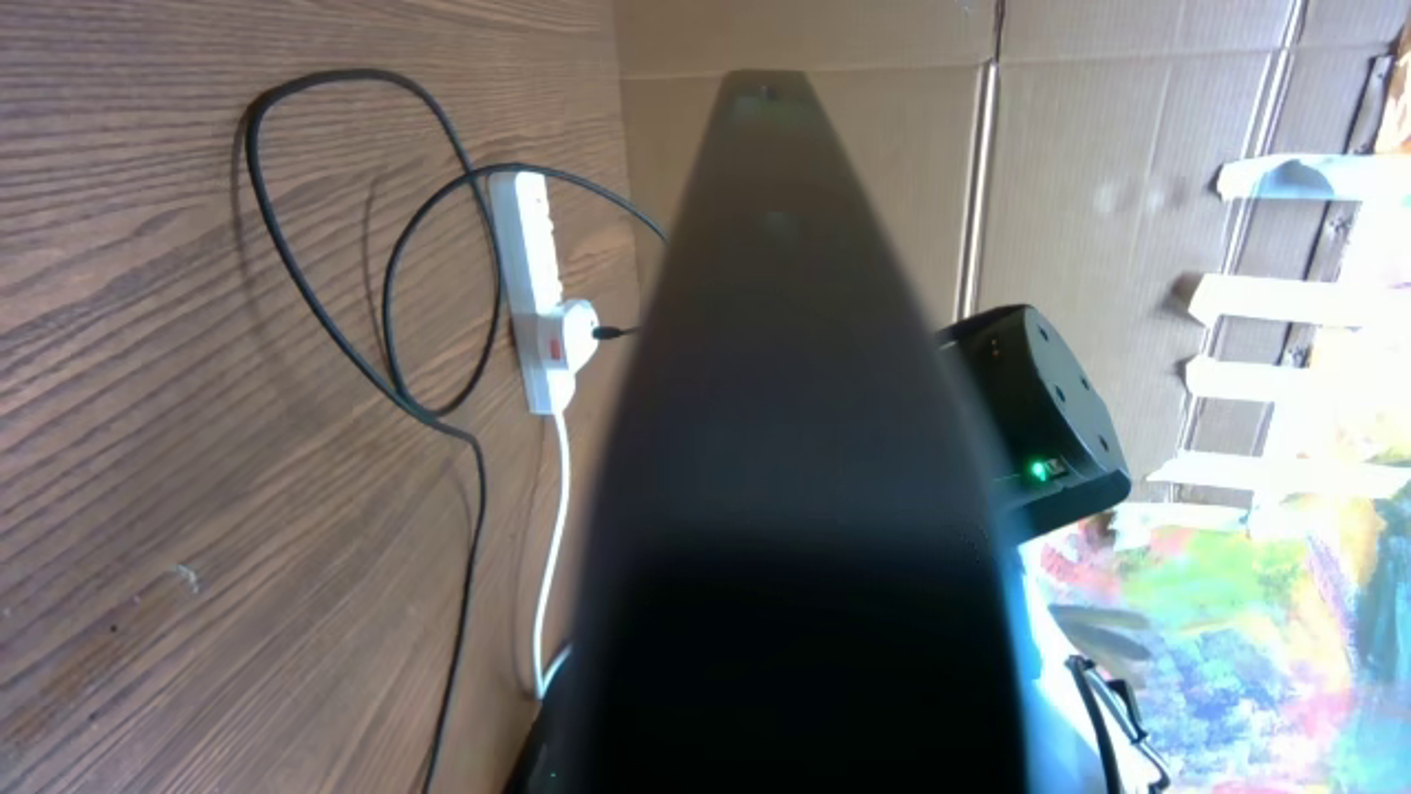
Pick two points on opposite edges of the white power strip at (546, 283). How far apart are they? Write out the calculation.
Real span ≈ 19.3 cm
Edge pixels: (526, 173), (569, 400)
Span in pixels = √((569 - 526)² + (400 - 173)²) = 231 px
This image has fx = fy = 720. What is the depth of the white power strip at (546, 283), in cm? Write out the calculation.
Distance = focal length · real span / span in pixels = 720 · 19.3 / 231 = 60.2 cm
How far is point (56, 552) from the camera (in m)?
0.237
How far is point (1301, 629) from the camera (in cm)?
106.4
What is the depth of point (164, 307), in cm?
27.6
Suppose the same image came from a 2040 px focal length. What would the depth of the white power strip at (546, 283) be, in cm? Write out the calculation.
Distance = focal length · real span / span in pixels = 2040 · 19.3 / 231 = 170.4 cm
